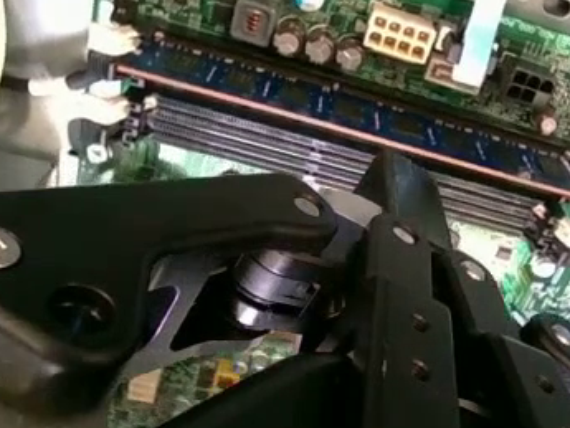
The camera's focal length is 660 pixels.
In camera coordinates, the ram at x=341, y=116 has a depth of 7 inches.
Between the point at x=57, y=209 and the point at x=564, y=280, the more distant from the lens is the point at x=564, y=280.
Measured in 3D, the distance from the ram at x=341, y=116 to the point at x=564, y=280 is 5 inches.
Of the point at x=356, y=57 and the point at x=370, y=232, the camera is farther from the point at x=356, y=57.
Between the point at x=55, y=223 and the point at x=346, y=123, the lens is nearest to the point at x=55, y=223.
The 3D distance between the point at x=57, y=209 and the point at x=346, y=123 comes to 4 inches.
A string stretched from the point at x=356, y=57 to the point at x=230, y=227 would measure 4 inches.
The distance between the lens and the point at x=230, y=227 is 4 inches.
